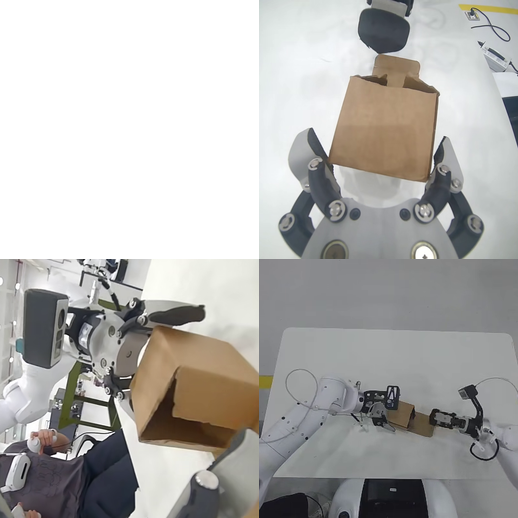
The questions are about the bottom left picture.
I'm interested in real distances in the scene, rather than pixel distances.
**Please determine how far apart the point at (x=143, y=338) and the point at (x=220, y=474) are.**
18.8 centimetres

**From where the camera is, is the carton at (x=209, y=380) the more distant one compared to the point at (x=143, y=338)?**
nope

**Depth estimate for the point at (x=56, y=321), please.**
About 19.2 centimetres from the camera.

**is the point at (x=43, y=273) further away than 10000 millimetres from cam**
nope

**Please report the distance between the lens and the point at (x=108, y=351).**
25.7 centimetres from the camera.

